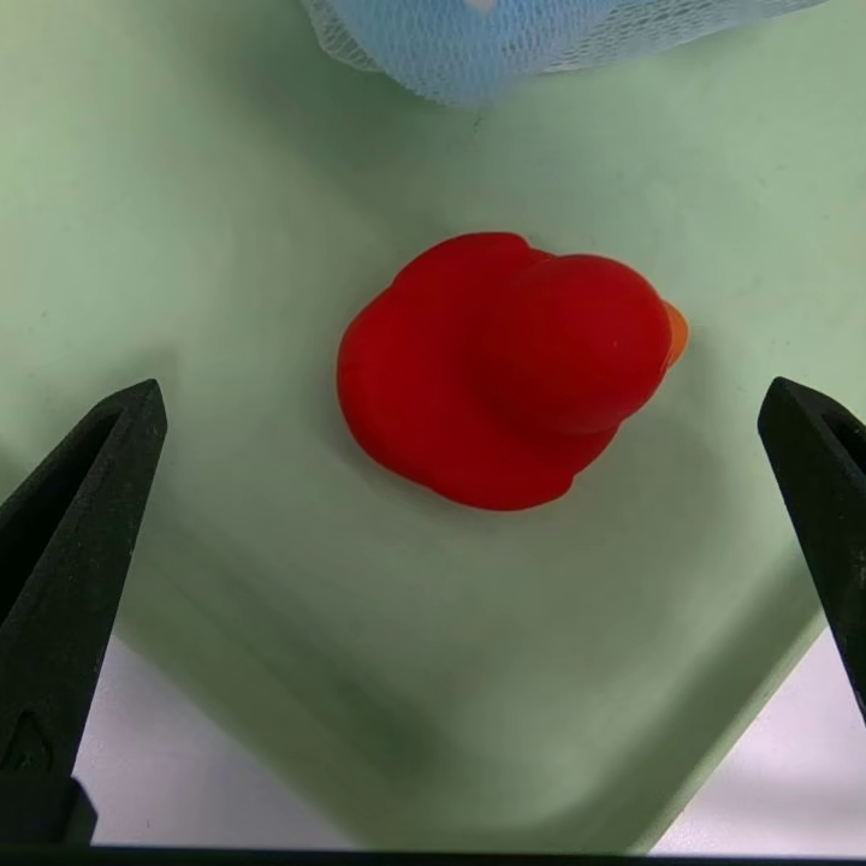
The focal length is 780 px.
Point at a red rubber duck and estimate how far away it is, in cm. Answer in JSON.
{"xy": [511, 347], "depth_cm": 11.5}
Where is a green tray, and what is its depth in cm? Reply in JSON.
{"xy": [41, 202], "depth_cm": 14.0}
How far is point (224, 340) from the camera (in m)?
0.142
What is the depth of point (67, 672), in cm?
8.4
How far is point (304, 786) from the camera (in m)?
0.136
